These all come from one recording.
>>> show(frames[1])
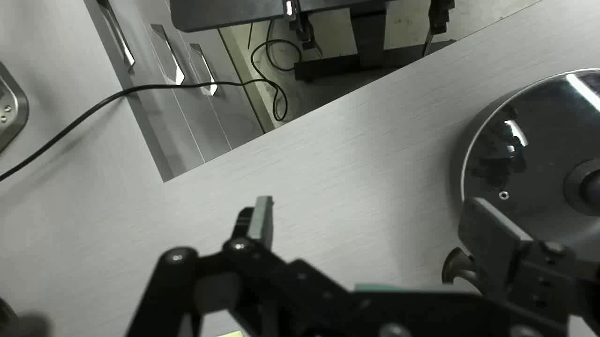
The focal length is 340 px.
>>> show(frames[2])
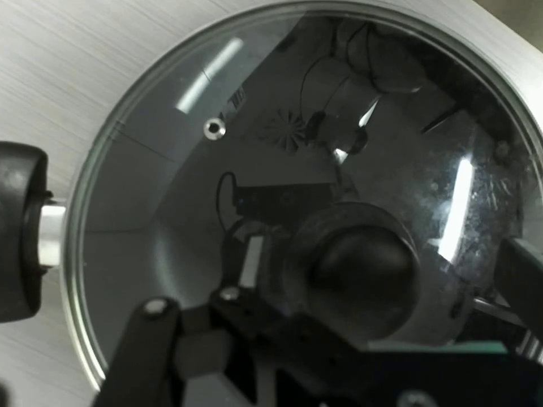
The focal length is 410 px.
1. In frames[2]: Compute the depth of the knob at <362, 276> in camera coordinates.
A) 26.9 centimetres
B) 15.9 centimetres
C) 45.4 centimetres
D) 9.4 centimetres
B) 15.9 centimetres
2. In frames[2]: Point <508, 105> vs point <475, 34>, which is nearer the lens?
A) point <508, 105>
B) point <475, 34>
A) point <508, 105>
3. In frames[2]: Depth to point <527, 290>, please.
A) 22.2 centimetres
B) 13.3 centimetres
B) 13.3 centimetres
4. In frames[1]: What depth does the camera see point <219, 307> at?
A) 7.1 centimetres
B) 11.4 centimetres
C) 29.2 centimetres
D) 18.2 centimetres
B) 11.4 centimetres
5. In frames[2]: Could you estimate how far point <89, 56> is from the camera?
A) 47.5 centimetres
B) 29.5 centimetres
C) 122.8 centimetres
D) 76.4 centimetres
B) 29.5 centimetres
